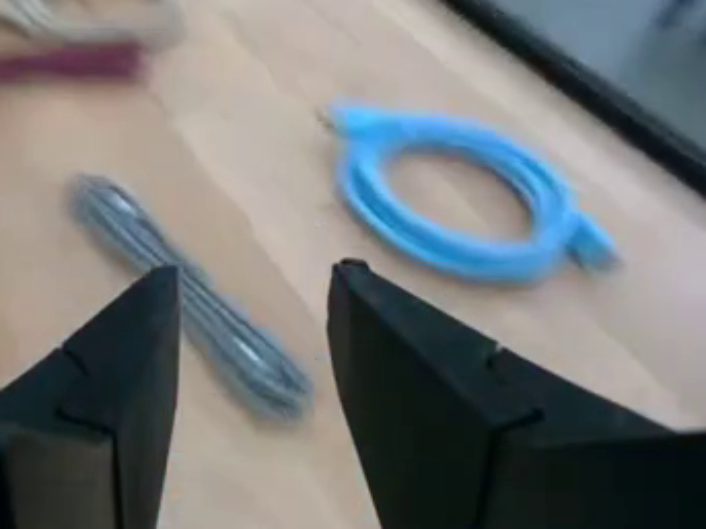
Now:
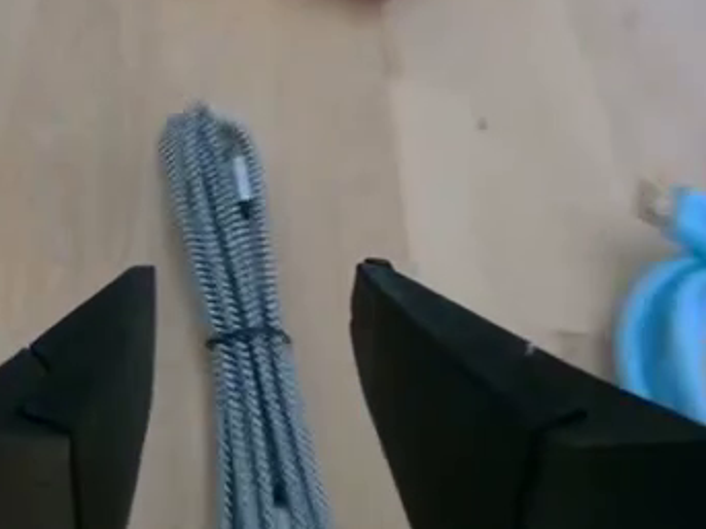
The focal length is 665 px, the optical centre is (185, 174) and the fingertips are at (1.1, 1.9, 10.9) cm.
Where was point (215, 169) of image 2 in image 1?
[112, 208]
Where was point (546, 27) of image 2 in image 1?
[232, 52]
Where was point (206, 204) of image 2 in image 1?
[124, 230]
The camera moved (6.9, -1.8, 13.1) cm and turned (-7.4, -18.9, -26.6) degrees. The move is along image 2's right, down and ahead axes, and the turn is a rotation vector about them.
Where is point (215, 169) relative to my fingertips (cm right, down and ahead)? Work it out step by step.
In image 1: (112, 208)
Lens distortion: small
Without the rotation = (112, 208) rotated by (7.4, 18.9, 26.6) degrees = (339, 138)
Disparity in x = 339 - 215 = 124 px
Pixels from centre = 339 - 185 = 154 px
Depth = (focal length · move right - pixels from centre · move ahead) / disparity = (665 · 6.9 - 154 · 13.1) / 124 = (4588.5 - 2017.4) / 124 = 2571.1 / 124 = 20.7 cm
Right of the camera = (x - centre x) · depth / focal length = (215 - 185) · 20.7 / 665 = 0.9 cm
Down from the camera = (y - centre y) · depth / focal length = (169 - 174) · 20.7 / 665 = -0.2 cm
Offset = (right, down, depth) - fingertips = (0.9, -0.2, 20.7) - (1.1, 1.9, 10.9) = (-0.2, -2.1, 9.8) cm
Between the fingers? no
